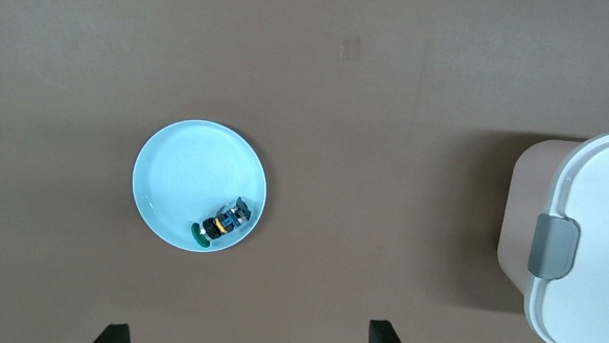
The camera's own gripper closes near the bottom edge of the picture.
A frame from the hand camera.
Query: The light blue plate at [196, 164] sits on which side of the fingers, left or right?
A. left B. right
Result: A
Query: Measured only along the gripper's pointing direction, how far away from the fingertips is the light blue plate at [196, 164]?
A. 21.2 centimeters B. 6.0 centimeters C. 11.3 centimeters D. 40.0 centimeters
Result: D
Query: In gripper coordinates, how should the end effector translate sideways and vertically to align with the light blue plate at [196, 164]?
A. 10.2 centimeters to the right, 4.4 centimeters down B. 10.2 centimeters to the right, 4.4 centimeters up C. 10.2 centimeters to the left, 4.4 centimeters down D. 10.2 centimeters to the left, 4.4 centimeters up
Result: D
